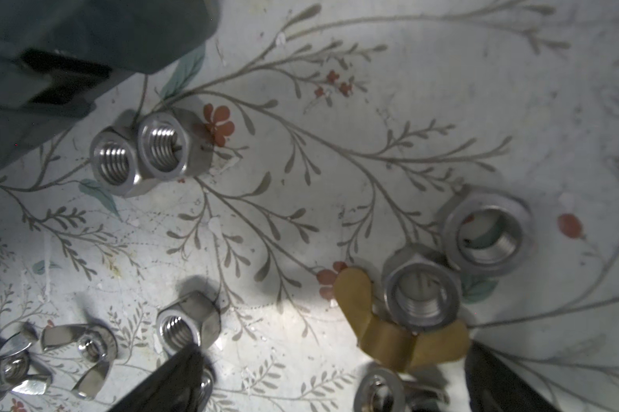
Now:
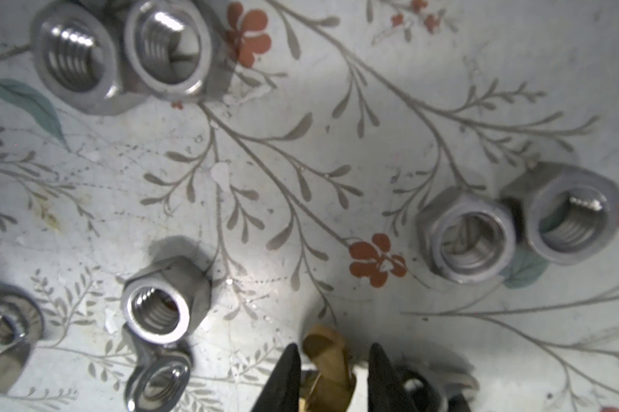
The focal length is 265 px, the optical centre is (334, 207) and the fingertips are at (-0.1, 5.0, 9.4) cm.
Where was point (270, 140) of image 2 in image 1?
[244, 196]
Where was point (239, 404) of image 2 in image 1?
out of view
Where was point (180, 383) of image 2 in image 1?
[205, 393]
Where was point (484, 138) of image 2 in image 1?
[409, 171]
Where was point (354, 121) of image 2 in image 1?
[301, 173]
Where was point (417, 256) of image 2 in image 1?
[373, 278]
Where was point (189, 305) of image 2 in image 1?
[198, 328]
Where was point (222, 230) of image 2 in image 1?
[221, 269]
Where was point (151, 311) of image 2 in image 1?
[177, 334]
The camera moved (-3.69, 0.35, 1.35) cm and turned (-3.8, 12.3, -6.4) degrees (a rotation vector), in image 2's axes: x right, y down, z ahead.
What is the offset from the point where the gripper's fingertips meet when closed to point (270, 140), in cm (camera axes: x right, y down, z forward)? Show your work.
Match in image 1: (244, 196)
Lens distortion: small
With the camera's turn undone = (244, 196) rotated by (3.8, -12.3, 6.4) degrees = (177, 162)
Shift in x = 177 - 270 = -93 px
Pixels from centre = 177 - 334 = -157 px
Depth = (focal length * move right - pixels from centre * move ahead) / shift = (265 * (-3.69) - (-157) * 1.35) / (-93) = (-977.85 - (-211.95)) / (-93) = -765.9 / (-93) = 8.2 cm
Right of the camera = (x - centre x) * depth / focal length = (270 - 334) * 8.2 / 265 = -2.0 cm
Down from the camera = (y - centre y) * depth / focal length = (140 - 207) * 8.2 / 265 = -2.1 cm
From the fingertips = (right, down, depth) - fingertips = (-2.0, -2.1, 8.2) - (-0.1, 5.0, 9.4) = (-1.9, -7.1, -1.2) cm
Between the fingers? no
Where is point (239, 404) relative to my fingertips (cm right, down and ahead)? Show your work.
Match in image 1: out of view, so can't triangulate
Depth by eye: about 10.9 cm
Right of the camera: about -3.9 cm
Down from the camera: about 7.6 cm
From the fingertips = (right, down, depth) - fingertips = (-3.9, 7.6, 10.9) - (-0.1, 5.0, 9.4) = (-3.8, 2.6, 1.5) cm
Between the fingers? no
